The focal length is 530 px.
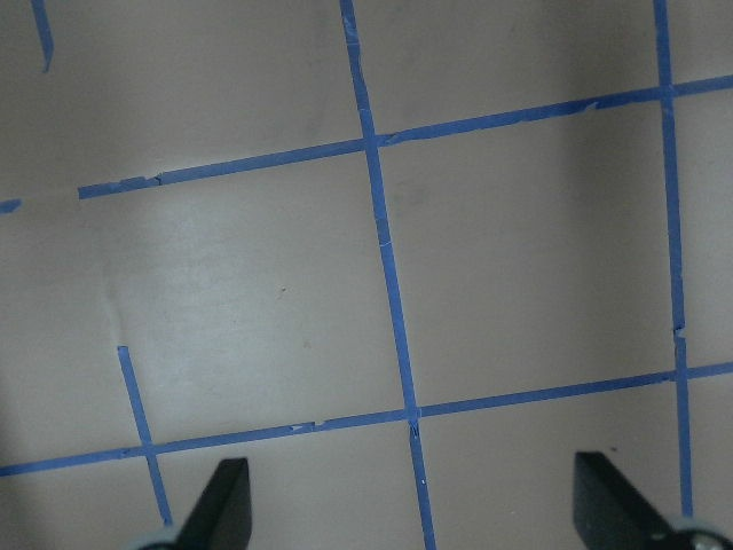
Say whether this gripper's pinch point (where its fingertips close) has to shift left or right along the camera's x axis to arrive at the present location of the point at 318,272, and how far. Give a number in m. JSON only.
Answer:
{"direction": "left", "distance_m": 0.054}

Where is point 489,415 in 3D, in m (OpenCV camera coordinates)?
(0.108, 0.126, 0.477)

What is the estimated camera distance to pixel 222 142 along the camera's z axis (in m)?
0.436

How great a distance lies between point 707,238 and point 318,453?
15.06 inches

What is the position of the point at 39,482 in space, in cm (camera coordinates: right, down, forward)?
(-31.3, 19.8, 50.3)

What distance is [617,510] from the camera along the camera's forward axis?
0.386 ft

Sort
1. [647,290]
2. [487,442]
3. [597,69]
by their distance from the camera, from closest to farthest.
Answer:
[597,69], [647,290], [487,442]

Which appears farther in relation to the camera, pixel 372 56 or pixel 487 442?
pixel 487 442

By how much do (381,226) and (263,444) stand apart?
0.745 feet

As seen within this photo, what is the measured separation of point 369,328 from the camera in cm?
46.4

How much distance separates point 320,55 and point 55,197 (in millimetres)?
252

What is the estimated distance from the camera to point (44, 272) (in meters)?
0.462

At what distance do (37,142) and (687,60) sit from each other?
0.528 metres

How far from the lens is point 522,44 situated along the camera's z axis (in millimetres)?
415

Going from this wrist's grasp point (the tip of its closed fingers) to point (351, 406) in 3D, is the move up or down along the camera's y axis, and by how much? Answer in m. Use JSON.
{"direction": "down", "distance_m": 0.060}

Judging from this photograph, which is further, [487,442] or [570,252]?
[487,442]

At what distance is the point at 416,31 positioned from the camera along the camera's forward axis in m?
0.415

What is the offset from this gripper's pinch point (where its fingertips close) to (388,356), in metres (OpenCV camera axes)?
(0.006, 0.014, 0.308)

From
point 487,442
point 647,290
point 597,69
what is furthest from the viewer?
point 487,442

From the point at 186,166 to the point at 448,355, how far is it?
0.274 m

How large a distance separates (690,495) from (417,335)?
0.295 metres

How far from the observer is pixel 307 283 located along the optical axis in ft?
1.502

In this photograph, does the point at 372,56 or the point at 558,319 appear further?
the point at 558,319

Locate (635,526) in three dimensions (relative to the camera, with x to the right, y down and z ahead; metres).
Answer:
(0.055, 0.052, 0.110)

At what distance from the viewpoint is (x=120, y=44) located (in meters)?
0.424

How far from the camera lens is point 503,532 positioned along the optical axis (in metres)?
0.500

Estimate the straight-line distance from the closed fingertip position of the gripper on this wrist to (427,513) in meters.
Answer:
0.379
